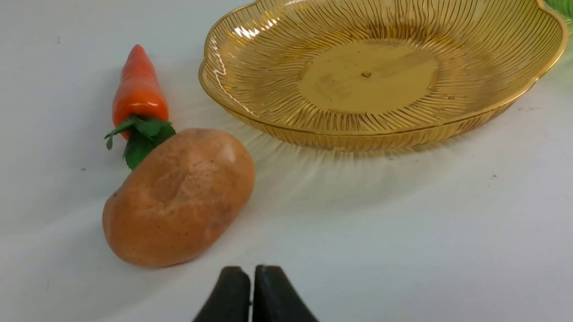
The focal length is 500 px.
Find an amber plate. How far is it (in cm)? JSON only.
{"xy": [366, 61], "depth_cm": 40.6}
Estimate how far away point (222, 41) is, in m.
0.41
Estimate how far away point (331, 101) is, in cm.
37.5
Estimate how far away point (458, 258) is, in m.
0.26
